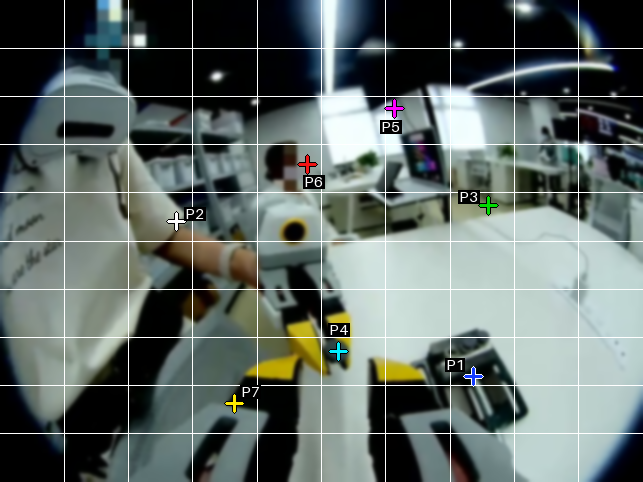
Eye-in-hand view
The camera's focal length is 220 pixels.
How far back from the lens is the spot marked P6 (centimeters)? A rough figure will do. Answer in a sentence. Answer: It's 443 cm away.
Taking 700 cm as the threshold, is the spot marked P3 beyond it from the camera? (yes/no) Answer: no
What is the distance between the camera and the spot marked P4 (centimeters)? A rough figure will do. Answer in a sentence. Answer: Its depth is about 13 cm.
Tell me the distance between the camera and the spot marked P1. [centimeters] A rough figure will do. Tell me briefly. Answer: 17 cm.
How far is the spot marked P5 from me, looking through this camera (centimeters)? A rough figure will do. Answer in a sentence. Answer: The camera is 389 cm from the spot marked P5.
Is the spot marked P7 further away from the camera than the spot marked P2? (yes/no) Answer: no
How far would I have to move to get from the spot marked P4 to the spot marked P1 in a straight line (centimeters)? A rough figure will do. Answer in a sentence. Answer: That's roughly 19 cm.
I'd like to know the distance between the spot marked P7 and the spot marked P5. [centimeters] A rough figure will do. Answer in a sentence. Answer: My estimate is 510 cm.
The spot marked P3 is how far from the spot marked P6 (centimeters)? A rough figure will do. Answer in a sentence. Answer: I get 361 cm.
